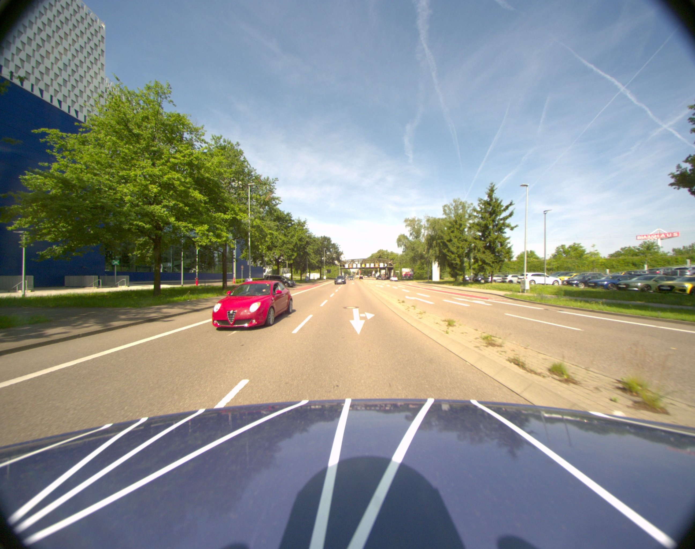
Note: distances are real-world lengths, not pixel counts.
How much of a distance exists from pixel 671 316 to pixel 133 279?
5512 centimetres

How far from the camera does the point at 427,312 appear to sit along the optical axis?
10.6 metres

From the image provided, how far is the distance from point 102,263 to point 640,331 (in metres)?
41.5

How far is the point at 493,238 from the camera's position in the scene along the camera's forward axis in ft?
99.9

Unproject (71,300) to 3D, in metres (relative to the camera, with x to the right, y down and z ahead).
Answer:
(-16.09, 1.37, 14.18)

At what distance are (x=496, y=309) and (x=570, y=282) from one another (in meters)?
19.3

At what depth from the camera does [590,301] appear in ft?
49.8

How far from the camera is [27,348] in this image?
573 centimetres

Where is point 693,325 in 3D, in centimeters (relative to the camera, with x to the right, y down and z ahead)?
(1198, 168, 849)

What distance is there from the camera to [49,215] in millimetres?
11403

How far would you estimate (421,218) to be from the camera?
71.0 metres

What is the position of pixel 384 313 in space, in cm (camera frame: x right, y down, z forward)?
(151, 156, 1039)

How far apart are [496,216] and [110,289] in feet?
141

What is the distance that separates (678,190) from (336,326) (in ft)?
56.1

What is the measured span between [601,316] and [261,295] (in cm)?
1463

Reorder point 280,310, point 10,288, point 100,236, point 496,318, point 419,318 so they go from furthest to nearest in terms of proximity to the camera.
point 10,288, point 100,236, point 496,318, point 280,310, point 419,318

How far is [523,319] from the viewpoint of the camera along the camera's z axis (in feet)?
30.9

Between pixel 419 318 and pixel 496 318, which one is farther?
pixel 496 318

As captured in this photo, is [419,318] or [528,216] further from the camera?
[528,216]

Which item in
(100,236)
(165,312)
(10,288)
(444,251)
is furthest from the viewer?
(444,251)

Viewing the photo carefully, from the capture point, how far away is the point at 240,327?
696 cm

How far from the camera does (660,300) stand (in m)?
15.0

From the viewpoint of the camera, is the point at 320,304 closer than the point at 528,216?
Yes
